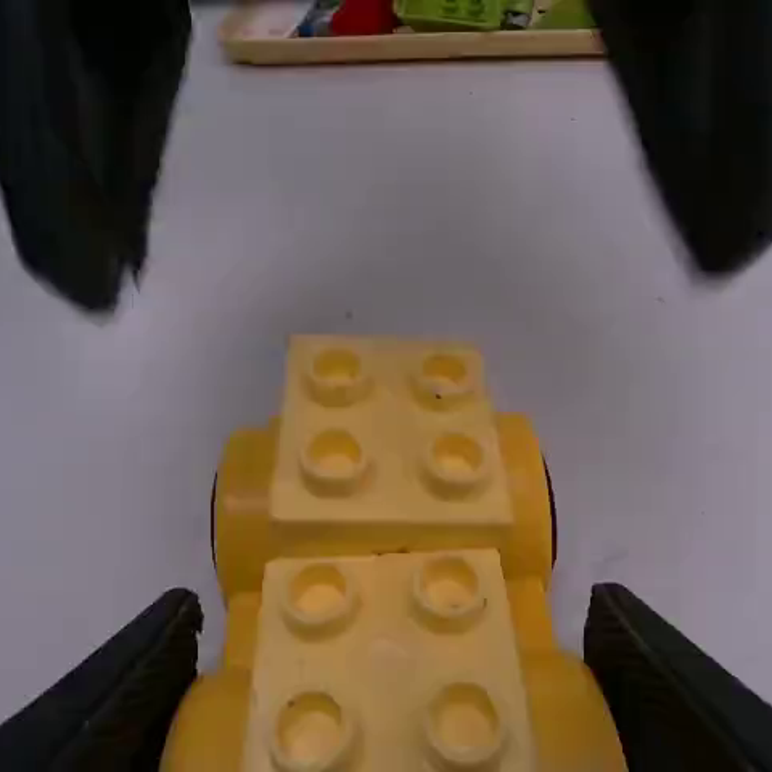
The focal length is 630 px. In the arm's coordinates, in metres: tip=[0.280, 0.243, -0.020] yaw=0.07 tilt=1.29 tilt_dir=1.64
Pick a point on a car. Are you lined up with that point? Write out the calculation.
Car: at (390, 642)
Going straight down, the gripper lands at: (403, 624)
Offset right in the image: about -0.002 m
Offset up in the image: about -0.010 m
Image right, in the arm's axes = (cos(yaw), sin(yaw)) = (cos(0.07), sin(0.07)) = (0.998, 0.070)
Image up, in the arm's axes = (-sin(yaw), cos(yaw)) = (-0.070, 0.998)
Move = offset right * image right + offset up * image up = -0.002 * (0.998, 0.070) + (-0.010) * (-0.070, 0.998) = (-0.001, -0.010) m
Goal = tip + move = (0.280, 0.243) + (-0.001, -0.010) = (0.279, 0.233) m
Distance to move = sqrt((-0.001)^2 + (-0.010)^2) = 0.010 m
Lined up (within 0.02 m)? 0.010 < 0.02, so yes
